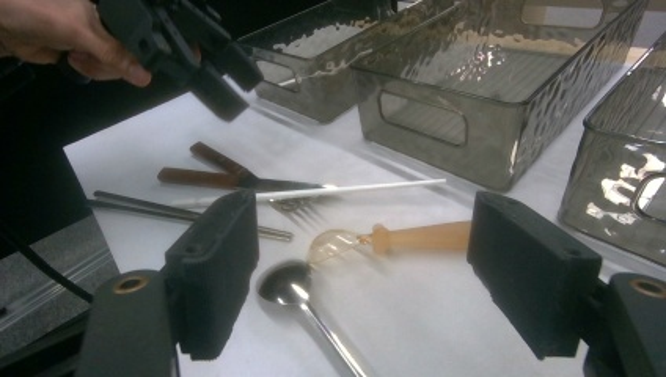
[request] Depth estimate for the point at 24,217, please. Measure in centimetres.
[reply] Estimated at 123.8cm.
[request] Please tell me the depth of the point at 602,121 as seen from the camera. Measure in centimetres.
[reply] 20.4cm.
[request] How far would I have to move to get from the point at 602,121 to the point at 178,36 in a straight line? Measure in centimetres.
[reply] 27.7cm or so.
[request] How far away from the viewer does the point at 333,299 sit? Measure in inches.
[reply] The depth is 8.6in.
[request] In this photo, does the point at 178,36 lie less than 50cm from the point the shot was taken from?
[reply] yes
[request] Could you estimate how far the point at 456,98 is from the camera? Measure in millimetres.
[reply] Approximately 235mm.
